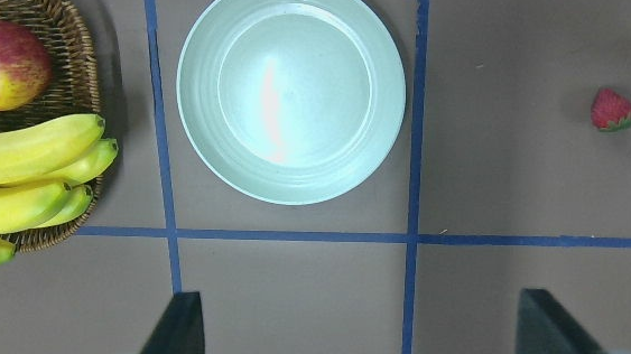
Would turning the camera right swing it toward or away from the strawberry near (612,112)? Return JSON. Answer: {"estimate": "toward"}
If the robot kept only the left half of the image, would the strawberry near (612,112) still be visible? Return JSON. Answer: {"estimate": "no"}
